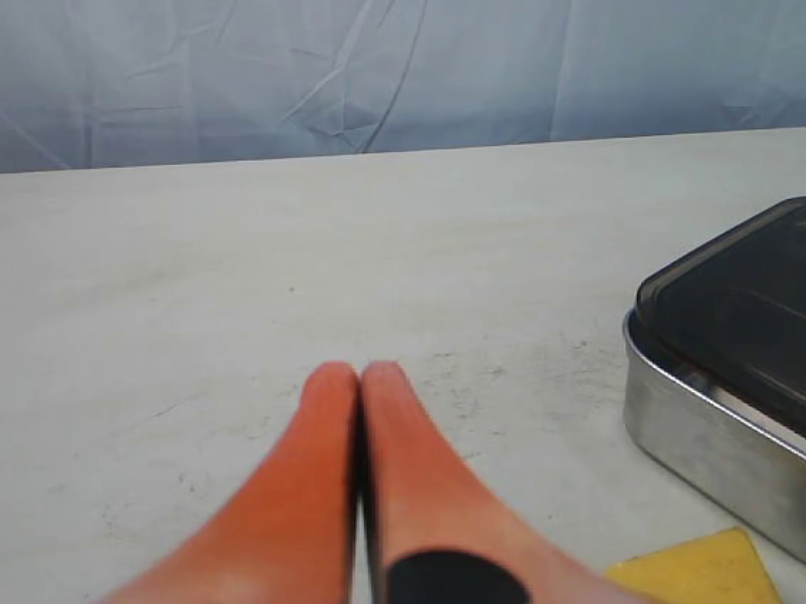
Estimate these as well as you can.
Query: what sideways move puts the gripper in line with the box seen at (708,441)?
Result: 156 mm to the right
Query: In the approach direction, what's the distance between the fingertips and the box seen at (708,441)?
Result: 159 mm
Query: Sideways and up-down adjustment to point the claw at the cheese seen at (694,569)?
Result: 131 mm to the right, 147 mm down
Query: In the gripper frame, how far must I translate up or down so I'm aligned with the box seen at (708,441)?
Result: 125 mm down
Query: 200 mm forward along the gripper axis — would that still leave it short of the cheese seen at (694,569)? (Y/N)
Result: N
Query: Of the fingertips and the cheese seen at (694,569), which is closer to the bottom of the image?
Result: the cheese seen at (694,569)
